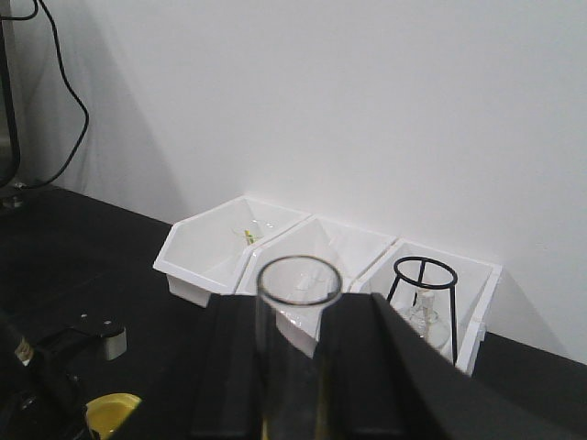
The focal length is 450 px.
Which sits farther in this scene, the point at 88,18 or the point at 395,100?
the point at 88,18

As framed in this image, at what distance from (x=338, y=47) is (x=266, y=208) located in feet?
1.054

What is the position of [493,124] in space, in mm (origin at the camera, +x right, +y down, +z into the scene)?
(280, -116, 635)

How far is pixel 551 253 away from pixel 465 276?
0.120 meters

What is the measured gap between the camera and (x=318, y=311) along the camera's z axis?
98mm

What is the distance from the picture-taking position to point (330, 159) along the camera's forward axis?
0.777 metres

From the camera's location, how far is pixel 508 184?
0.646 m

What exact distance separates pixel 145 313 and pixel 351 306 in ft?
2.135

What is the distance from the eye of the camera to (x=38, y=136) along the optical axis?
1.194 meters

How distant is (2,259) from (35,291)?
0.151 m

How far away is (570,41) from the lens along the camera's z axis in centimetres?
56.7

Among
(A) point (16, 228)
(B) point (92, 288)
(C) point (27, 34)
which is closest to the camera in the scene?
(B) point (92, 288)

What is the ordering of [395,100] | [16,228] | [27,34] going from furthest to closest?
[27,34] > [16,228] > [395,100]

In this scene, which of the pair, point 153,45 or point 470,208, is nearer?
point 470,208

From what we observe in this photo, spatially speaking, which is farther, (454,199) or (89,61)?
(89,61)

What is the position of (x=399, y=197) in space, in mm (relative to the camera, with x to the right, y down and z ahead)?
(171, -16, 732)

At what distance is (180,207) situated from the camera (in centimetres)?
100.1

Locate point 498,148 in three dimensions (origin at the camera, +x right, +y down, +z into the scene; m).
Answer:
(0.289, -0.082, 0.640)

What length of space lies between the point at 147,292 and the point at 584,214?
66.1 cm

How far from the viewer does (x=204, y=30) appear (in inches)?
33.11

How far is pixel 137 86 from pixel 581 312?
90.2cm

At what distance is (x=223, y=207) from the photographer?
0.835 m

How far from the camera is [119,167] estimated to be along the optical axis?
106.7 centimetres
